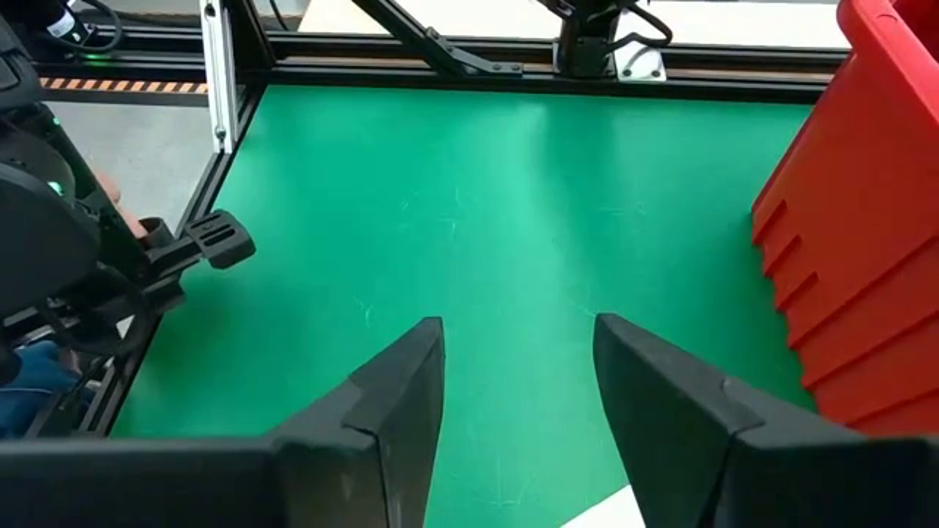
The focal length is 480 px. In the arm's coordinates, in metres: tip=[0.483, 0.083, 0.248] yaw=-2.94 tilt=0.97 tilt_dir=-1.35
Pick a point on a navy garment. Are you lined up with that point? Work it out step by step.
Navy garment: at (44, 379)
Where the gripper would land if lowered straight down: (496, 508)
Gap right in the picture ≈ -0.308 m
Gap up in the picture ≈ 0.073 m
Picture right, in the arm's axes = (cos(yaw), sin(yaw)) = (cos(-2.94), sin(-2.94)) = (-0.980, -0.200)
Picture up, in the arm's axes = (-sin(yaw), cos(yaw)) = (0.200, -0.980)
Move = gap right * picture right + gap up * picture up = -0.308 * (-0.980, -0.200) + 0.073 * (0.200, -0.980) = (0.316, -0.010) m
New position = tip + move = (0.483, 0.083) + (0.316, -0.010) = (0.799, 0.073) m
Distance to move = sqrt(0.316^2 + (-0.010)^2) = 0.316 m
Lined up (within 0.02 m)? 0.316 >= 0.02, so no
